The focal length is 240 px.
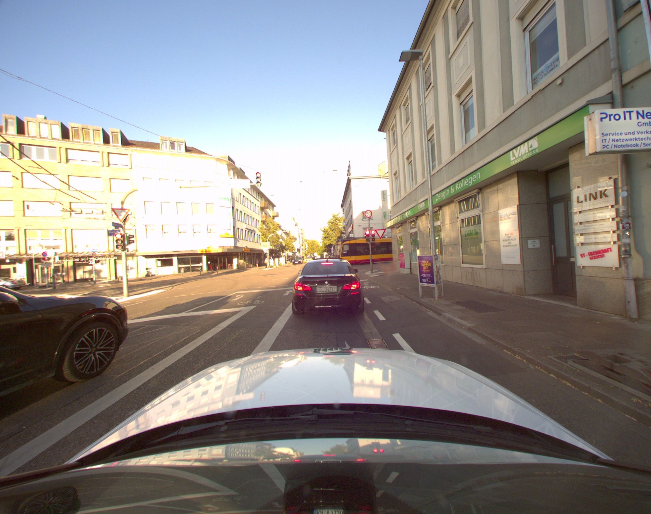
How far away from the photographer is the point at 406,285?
10187 millimetres

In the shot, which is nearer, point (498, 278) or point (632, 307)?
point (632, 307)

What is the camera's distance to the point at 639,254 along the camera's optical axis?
4012 mm

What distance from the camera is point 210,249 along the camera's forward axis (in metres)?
33.1

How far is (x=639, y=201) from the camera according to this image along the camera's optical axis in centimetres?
396

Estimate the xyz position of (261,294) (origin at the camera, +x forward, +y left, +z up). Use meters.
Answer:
(10.39, 2.92, -1.64)

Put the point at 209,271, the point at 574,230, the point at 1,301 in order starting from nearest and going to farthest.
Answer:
the point at 1,301
the point at 574,230
the point at 209,271

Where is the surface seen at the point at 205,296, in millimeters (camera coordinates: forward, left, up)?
(10400, 5330, -1733)

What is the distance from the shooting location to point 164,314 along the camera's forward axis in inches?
279

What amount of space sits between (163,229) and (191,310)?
103ft

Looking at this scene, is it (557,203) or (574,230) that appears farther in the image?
(557,203)

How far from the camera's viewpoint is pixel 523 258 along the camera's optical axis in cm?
643

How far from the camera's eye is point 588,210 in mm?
4695

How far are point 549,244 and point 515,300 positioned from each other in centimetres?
180

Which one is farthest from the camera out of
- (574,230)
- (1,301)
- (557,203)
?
(557,203)

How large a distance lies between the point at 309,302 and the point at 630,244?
5922 mm

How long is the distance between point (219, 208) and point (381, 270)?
87.3 feet

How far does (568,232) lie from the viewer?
5240mm

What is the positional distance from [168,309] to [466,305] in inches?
352

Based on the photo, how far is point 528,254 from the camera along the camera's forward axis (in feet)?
21.0

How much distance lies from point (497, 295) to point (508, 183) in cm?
308

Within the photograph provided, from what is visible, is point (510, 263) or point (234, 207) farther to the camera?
point (234, 207)

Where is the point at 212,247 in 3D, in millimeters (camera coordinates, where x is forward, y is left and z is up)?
(34630, 16673, 1093)
